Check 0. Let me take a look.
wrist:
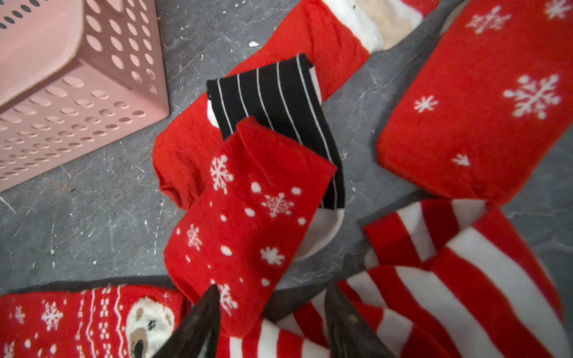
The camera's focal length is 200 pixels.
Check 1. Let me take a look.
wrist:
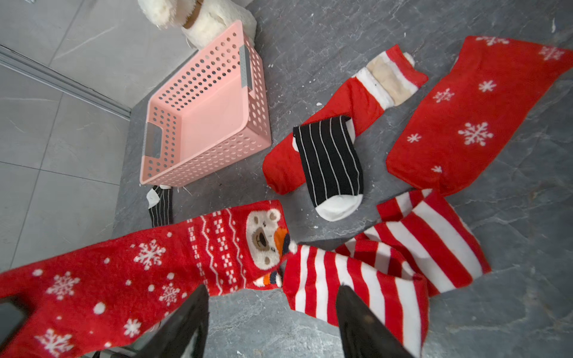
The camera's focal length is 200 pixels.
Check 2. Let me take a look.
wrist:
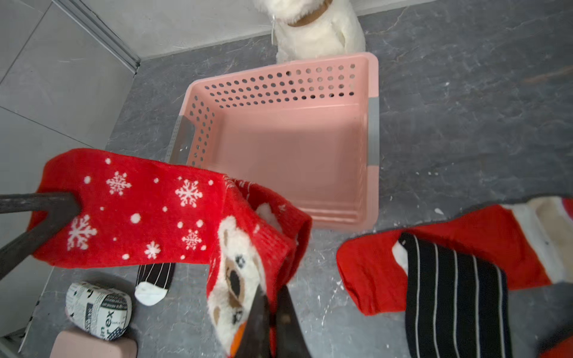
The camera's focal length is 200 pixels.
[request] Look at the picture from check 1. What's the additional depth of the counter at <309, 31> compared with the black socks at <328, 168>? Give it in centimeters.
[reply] about 9.1 cm
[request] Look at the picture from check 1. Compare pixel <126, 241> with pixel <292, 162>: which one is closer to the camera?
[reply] pixel <126, 241>
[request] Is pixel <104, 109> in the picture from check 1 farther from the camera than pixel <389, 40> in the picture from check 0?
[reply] yes
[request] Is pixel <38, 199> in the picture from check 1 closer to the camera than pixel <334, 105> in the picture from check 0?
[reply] no
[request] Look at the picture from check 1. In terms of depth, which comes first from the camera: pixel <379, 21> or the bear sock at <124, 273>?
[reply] the bear sock at <124, 273>
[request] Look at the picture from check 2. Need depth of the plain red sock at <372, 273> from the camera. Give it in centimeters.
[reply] about 24.6 cm
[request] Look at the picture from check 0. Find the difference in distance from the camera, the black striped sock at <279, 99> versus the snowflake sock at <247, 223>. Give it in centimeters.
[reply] about 2.3 cm
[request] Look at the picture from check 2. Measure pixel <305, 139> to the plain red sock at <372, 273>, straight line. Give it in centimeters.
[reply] about 20.1 cm
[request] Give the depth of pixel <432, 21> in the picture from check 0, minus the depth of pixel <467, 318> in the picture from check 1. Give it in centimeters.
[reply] -4.0 cm
